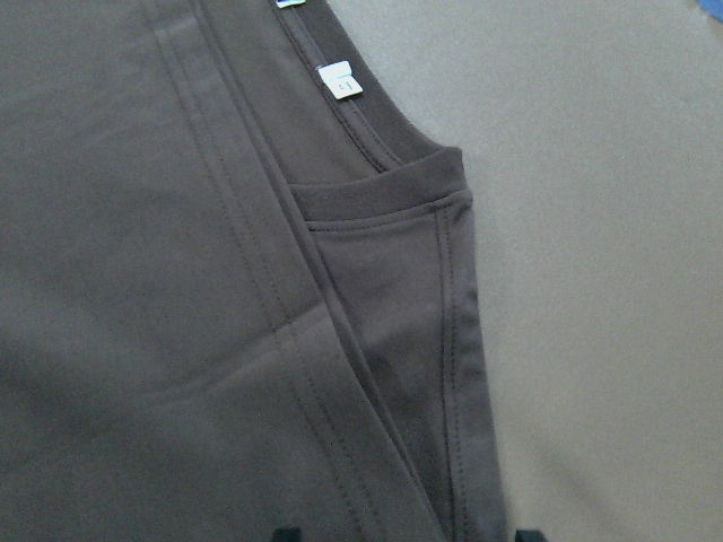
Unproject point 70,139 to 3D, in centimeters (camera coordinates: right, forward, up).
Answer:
(-12.4, 22.0, 5.5)

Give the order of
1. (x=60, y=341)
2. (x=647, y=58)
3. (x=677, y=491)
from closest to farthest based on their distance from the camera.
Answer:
(x=677, y=491) < (x=60, y=341) < (x=647, y=58)

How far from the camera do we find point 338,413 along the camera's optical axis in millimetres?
173

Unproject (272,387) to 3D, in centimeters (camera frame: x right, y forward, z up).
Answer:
(-3.1, 17.8, -4.0)

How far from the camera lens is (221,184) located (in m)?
0.208

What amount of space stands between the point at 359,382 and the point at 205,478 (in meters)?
0.058

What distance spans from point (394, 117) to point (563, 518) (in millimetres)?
157

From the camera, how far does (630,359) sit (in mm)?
177

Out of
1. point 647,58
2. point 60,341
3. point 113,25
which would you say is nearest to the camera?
point 60,341

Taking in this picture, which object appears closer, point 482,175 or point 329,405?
point 329,405

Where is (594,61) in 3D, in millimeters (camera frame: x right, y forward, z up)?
(99, 223, 89)

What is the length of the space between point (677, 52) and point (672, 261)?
0.098m

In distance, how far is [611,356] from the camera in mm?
178

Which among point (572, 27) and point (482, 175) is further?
point (572, 27)

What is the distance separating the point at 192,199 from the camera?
0.677ft

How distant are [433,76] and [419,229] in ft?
0.243

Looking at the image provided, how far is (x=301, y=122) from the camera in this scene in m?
0.218

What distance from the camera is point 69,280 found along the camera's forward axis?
19.6 centimetres

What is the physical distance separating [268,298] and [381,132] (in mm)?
82

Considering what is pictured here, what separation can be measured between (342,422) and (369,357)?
2.4 cm

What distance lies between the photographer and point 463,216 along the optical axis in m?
0.196

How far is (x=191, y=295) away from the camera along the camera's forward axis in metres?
0.192

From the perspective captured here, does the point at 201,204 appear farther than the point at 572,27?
No
